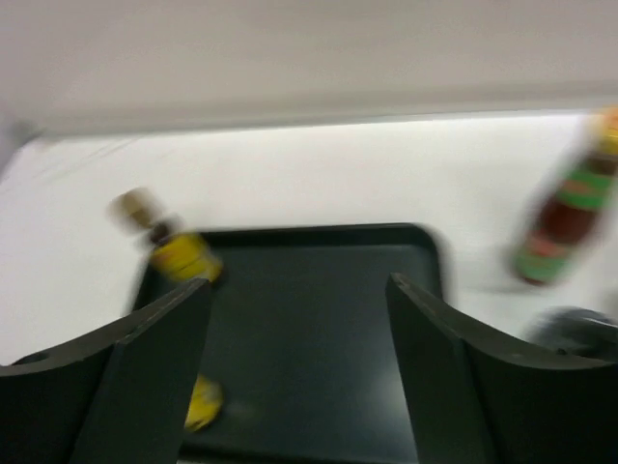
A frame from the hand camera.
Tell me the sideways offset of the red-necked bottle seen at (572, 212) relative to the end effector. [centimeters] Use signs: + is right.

+19.8

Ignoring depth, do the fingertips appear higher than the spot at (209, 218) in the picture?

no

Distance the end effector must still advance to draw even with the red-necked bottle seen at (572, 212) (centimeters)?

10.8

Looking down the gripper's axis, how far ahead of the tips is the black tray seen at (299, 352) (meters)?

0.075

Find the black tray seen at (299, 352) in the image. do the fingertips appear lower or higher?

higher

